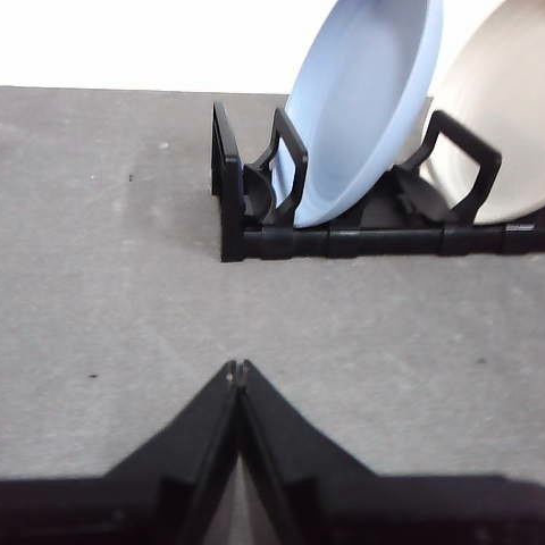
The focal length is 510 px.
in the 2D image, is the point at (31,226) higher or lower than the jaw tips Higher
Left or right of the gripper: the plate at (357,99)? right
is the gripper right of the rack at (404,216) No
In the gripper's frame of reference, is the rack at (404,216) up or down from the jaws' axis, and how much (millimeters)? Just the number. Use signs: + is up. -35
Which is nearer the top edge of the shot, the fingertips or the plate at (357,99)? The plate at (357,99)
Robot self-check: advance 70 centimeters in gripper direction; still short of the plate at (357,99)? No
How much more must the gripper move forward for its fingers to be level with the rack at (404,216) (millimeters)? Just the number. 314
